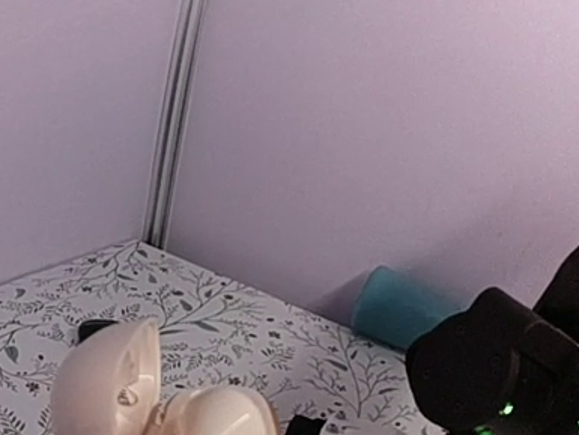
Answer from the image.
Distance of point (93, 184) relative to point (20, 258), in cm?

I get 15.9 cm.

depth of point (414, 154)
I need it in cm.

Roughly 70.1 cm.

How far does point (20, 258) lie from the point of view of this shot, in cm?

60.9 cm.

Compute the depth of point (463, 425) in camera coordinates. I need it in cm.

20.9 cm from the camera.

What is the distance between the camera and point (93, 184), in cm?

71.0 cm.

